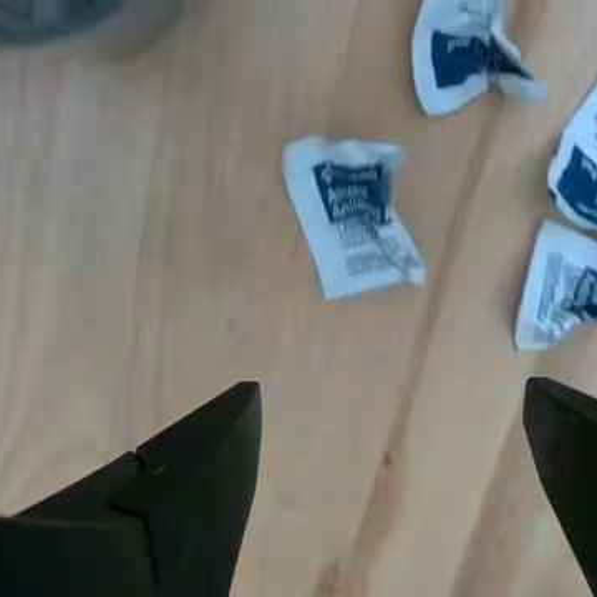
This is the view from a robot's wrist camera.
Query: If a tool must reach the white printed paper packet at (584, 281) from the side facing the small white packet at (337, 171), is that right or left, from the camera's view?
Result: left
Query: In pixel coordinates with the origin at the top-left and y increasing downward, which has the smaller y value: the white printed paper packet at (584, 281) or the small white packet at (337, 171)?
Result: the small white packet
Query: If a vertical line is drawn on the image halfway between the white printed paper packet at (584, 281) and the small white packet at (337, 171), is the white printed paper packet at (584, 281) to its left or right?
Result: right
Query: If you slide a sheet of paper up over the printed photo from its bottom edge, which of the white printed paper packet at (584, 281) or the small white packet at (337, 171) gets hidden first?
Result: the white printed paper packet
